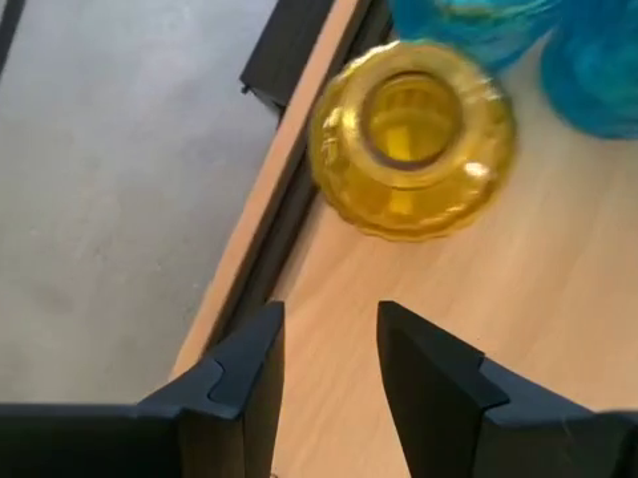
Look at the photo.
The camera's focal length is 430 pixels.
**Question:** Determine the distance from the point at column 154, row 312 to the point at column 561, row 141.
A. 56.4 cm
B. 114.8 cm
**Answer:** B. 114.8 cm

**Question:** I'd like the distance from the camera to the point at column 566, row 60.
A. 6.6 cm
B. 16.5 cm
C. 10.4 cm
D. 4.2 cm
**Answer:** B. 16.5 cm

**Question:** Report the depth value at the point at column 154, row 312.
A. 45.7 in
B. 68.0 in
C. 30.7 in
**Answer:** A. 45.7 in

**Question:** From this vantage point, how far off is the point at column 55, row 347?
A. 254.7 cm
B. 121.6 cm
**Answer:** B. 121.6 cm

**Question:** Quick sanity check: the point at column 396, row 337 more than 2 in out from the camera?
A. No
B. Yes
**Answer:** B. Yes

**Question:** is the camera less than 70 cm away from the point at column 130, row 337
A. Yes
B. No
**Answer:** B. No

